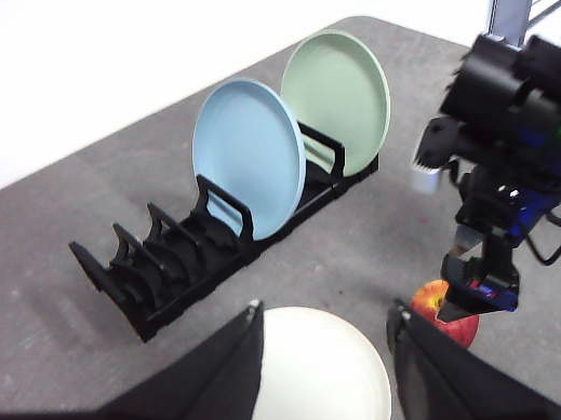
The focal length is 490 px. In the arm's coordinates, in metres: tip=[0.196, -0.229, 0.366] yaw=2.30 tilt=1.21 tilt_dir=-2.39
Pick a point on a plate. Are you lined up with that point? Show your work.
Plate: at (319, 391)
Where the gripper would land if lowered straight down: below the image
Error right in the image: about -0.028 m
Error up in the image: about 0.175 m
Image right, in the arm's axes = (cos(yaw), sin(yaw)) = (cos(2.30), sin(2.30)) = (-0.666, 0.746)
Image up, in the arm's axes = (-sin(yaw), cos(yaw)) = (-0.746, -0.666)
Move = error right * image right + error up * image up = -0.028 * (-0.666, 0.746) + 0.175 * (-0.746, -0.666) = (-0.112, -0.137) m
Target = tip + move = (0.196, -0.229) + (-0.112, -0.137) = (0.084, -0.366) m
Length of the move = sqrt((-0.112)^2 + (-0.137)^2) = 0.177 m
Lined up (within 0.02 m)? 0.177 >= 0.02, so no
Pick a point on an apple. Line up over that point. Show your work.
Apple: at (462, 329)
Where the gripper would land if lowered straight down: below the image
Error right in the image: about 0.113 m
Error up in the image: about 0.205 m
Image right, in the arm's axes = (cos(yaw), sin(yaw)) = (cos(2.30), sin(2.30)) = (-0.666, 0.746)
Image up, in the arm's axes = (-sin(yaw), cos(yaw)) = (-0.746, -0.666)
Move = error right * image right + error up * image up = 0.113 * (-0.666, 0.746) + 0.205 * (-0.746, -0.666) = (-0.228, -0.052) m
Target = tip + move = (0.196, -0.229) + (-0.228, -0.052) = (-0.032, -0.281) m
Length of the move = sqrt((-0.228)^2 + (-0.052)^2) = 0.234 m
Lined up already (within 0.02 m)? 0.234 >= 0.02, so no
